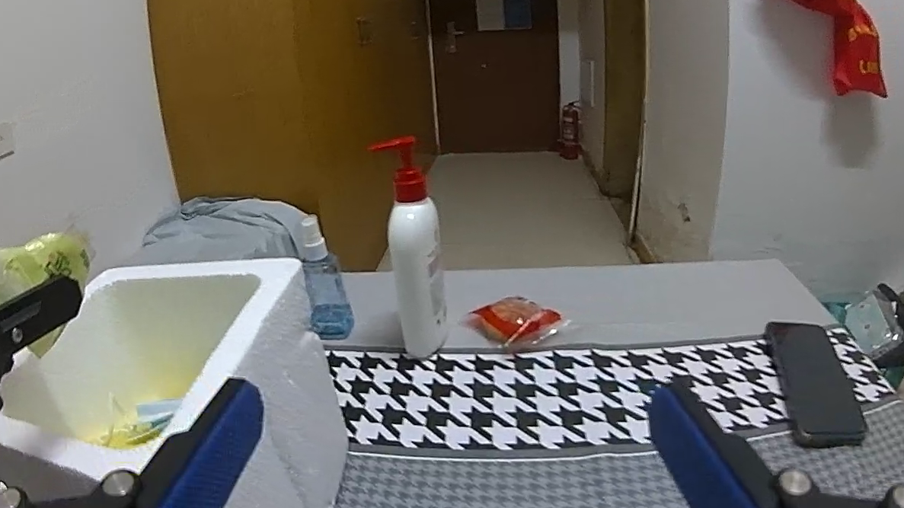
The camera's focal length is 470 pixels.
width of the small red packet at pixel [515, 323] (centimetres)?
about 7.7 centimetres
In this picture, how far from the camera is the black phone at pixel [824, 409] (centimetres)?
about 28.5 centimetres
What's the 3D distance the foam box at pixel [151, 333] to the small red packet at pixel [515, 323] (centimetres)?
about 31.5 centimetres
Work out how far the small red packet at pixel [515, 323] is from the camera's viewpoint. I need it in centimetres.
about 43.5 centimetres
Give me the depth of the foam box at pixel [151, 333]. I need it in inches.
about 11.0 inches
